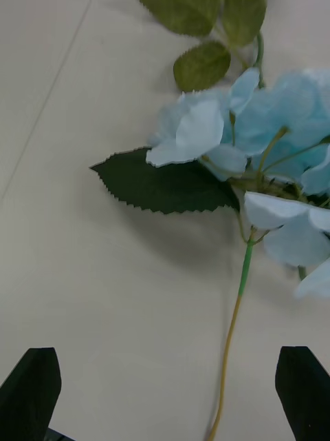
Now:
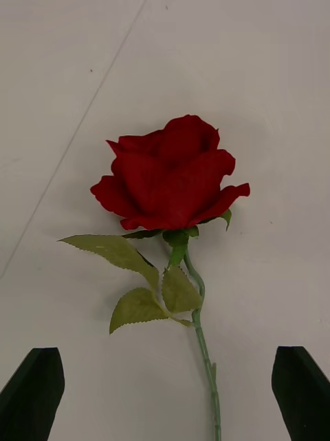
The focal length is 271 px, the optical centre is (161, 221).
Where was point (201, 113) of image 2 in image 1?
out of view
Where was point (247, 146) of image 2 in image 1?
out of view
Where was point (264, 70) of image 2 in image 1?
out of view
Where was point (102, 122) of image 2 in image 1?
out of view
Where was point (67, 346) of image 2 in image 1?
[131, 123]
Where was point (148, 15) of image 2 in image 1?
out of view
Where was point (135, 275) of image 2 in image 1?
[194, 41]
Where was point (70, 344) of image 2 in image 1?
[134, 120]
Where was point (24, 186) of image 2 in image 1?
out of view
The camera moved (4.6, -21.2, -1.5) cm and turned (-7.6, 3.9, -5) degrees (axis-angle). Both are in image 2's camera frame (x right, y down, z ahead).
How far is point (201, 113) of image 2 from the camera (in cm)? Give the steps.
Match in image 1: out of view, so can't triangulate
Depth: about 19.3 cm
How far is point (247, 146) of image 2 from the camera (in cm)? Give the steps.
Match in image 1: out of view, so can't triangulate
Depth: about 19.8 cm
